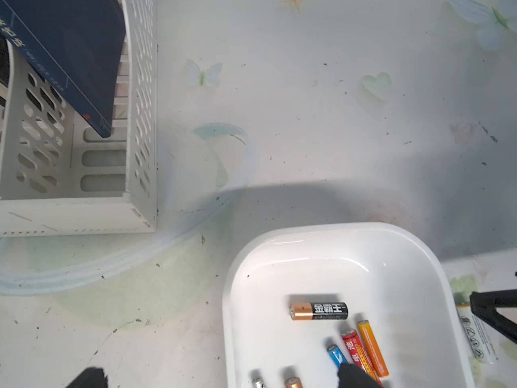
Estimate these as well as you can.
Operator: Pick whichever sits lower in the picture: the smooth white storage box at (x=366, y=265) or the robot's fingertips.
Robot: In the picture, the robot's fingertips appear lower than the smooth white storage box at (x=366, y=265).
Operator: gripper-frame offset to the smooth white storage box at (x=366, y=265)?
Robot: The TCP reaches the smooth white storage box at (x=366, y=265) after a tool-frame translation of 13.8 cm to the right, 6.6 cm down and 14.5 cm forward.
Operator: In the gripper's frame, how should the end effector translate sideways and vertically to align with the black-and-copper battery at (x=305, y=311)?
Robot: The gripper should go 7.3 cm to the right and 8.7 cm down.
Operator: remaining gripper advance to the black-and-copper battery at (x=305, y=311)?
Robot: Something like 11.2 cm.
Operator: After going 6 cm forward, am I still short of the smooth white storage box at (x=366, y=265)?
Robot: yes
